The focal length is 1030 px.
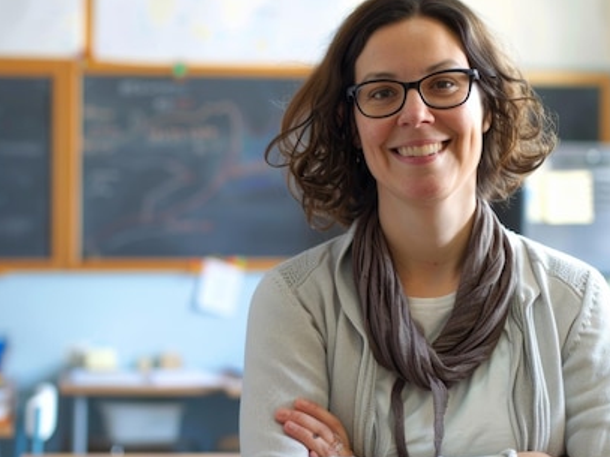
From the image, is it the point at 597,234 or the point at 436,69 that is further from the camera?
the point at 597,234

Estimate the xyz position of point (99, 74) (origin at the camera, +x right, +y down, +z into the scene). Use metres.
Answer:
(-0.86, -0.64, 4.33)

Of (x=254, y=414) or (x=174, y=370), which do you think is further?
(x=174, y=370)

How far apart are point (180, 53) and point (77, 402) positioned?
1505mm

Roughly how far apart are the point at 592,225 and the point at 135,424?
1.93 m

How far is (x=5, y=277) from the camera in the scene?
14.0 ft

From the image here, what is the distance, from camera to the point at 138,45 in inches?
172

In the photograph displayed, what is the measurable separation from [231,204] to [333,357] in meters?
2.95

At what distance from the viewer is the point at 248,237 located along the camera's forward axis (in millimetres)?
4386

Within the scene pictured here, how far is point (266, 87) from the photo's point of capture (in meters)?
4.40

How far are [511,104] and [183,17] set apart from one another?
119 inches

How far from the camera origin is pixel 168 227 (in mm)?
4343

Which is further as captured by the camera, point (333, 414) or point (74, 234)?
point (74, 234)

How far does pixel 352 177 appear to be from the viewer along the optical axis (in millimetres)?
1626

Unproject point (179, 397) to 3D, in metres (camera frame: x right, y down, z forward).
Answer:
(-0.50, 0.67, 4.13)

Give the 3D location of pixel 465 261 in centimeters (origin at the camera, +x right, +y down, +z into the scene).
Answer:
(23, 5, 149)

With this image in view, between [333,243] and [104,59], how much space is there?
2960mm

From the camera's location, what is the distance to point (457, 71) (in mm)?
1428

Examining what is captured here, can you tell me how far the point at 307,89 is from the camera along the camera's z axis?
1.57 metres

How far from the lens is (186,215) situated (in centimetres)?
435

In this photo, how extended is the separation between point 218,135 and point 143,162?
0.33 metres
